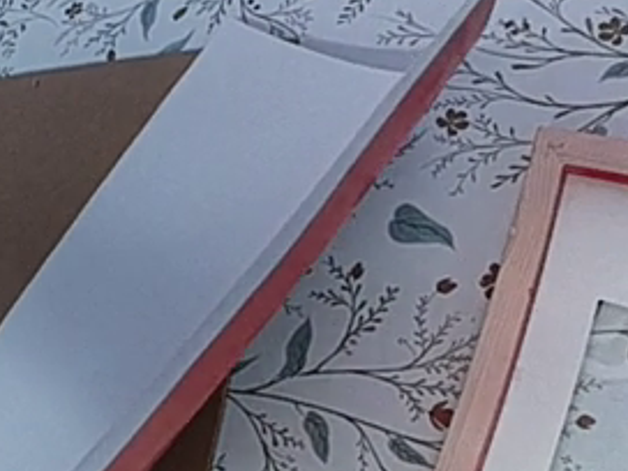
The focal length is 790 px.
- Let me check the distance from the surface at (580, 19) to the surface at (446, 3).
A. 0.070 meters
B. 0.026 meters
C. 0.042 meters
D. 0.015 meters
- A. 0.070 meters
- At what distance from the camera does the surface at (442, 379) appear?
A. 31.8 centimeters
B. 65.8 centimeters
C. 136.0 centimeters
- A. 31.8 centimeters
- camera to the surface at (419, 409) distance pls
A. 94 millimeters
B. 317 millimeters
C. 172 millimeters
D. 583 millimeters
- B. 317 millimeters
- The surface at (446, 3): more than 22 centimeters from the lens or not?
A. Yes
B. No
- A. Yes
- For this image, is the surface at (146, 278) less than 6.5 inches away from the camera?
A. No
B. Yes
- A. No
